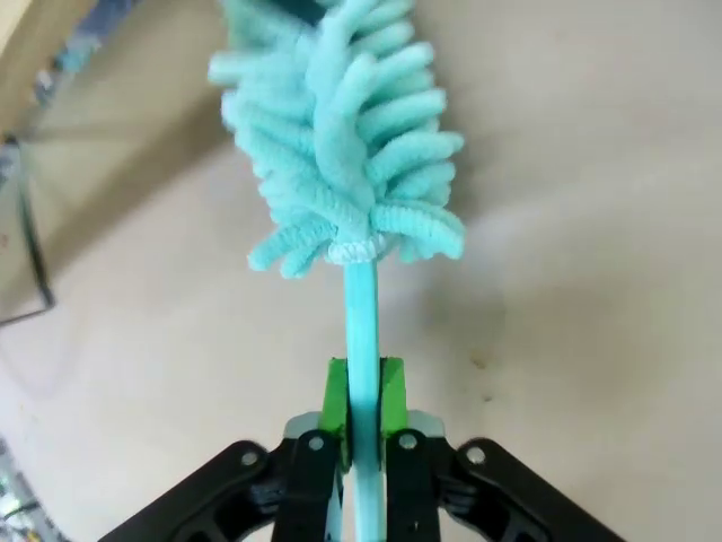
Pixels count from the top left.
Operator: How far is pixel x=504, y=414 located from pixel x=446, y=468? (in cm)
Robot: 12.7 cm
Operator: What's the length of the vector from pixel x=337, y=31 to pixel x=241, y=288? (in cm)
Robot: 17.2 cm
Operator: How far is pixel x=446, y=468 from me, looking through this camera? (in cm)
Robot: 9.4 cm
